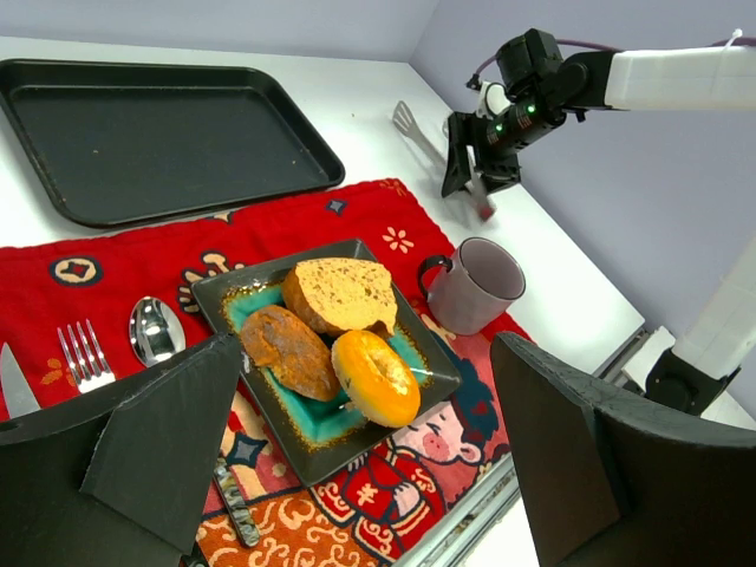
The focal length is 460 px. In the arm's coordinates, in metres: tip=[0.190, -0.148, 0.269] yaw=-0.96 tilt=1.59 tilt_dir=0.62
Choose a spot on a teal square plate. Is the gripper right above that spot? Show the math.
Teal square plate: pixel (321, 436)
Where the gripper would land: (221, 525)
Error right in the image ≈ 0.066 m
Error up in the image ≈ 0.073 m
Image right, in the arm's axes = (cos(yaw), sin(yaw)) = (cos(-0.96), sin(-0.96)) = (0.574, -0.819)
Image up, in the arm's axes = (-sin(yaw), cos(yaw)) = (0.819, 0.574)
Move = error right · image right + error up · image up = 0.066 · (0.574, -0.819) + 0.073 · (0.819, 0.574) = (0.098, -0.012) m
Goal = tip + move = (0.190, -0.148) + (0.098, -0.012) = (0.288, -0.160) m
Length of the move = √(0.098² + (-0.012)²) = 0.099 m
Lined up (within 0.02 m)? 0.099 ≥ 0.02, so no
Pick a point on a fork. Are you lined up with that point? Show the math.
Fork: pixel (90, 371)
Where the gripper would land: (221, 525)
Error right in the image ≈ -0.118 m
Error up in the image ≈ 0.093 m
Image right, in the arm's axes = (cos(yaw), sin(yaw)) = (cos(-0.96), sin(-0.96)) = (0.574, -0.819)
Image up, in the arm's axes = (-sin(yaw), cos(yaw)) = (0.819, 0.574)
Move = error right · image right + error up · image up = -0.118 · (0.574, -0.819) + 0.093 · (0.819, 0.574) = (0.008, 0.150) m
Goal = tip + move = (0.190, -0.148) + (0.008, 0.150) = (0.198, 0.002) m
Length of the move = √(0.008² + 0.150²) = 0.150 m
Lined up (within 0.02 m)? 0.150 ≥ 0.02, so no
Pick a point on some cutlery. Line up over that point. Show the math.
Cutlery: pixel (156, 331)
Where the gripper would land: (221, 525)
Error right in the image ≈ -0.084 m
Error up in the image ≈ 0.132 m
Image right, in the arm's axes = (cos(yaw), sin(yaw)) = (cos(-0.96), sin(-0.96)) = (0.574, -0.819)
Image up, in the arm's axes = (-sin(yaw), cos(yaw)) = (0.819, 0.574)
Move = error right · image right + error up · image up = -0.084 · (0.574, -0.819) + 0.132 · (0.819, 0.574) = (0.060, 0.145) m
Goal = tip + move = (0.190, -0.148) + (0.060, 0.145) = (0.250, -0.003) m
Length of the move = √(0.060² + 0.145²) = 0.157 m
Lined up already (within 0.02 m)? 0.157 ≥ 0.02, so no
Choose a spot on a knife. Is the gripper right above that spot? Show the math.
Knife: pixel (19, 398)
Where the gripper would land: (221, 525)
Error right in the image ≈ -0.153 m
Error up in the image ≈ 0.063 m
Image right, in the arm's axes = (cos(yaw), sin(yaw)) = (cos(-0.96), sin(-0.96)) = (0.574, -0.819)
Image up, in the arm's axes = (-sin(yaw), cos(yaw)) = (0.819, 0.574)
Move = error right · image right + error up · image up = -0.153 · (0.574, -0.819) + 0.063 · (0.819, 0.574) = (-0.036, 0.161) m
Goal = tip + move = (0.190, -0.148) + (-0.036, 0.161) = (0.154, 0.013) m
Length of the move = √((-0.036)² + 0.161²) = 0.165 m
Lined up (within 0.02 m)? 0.165 ≥ 0.02, so no
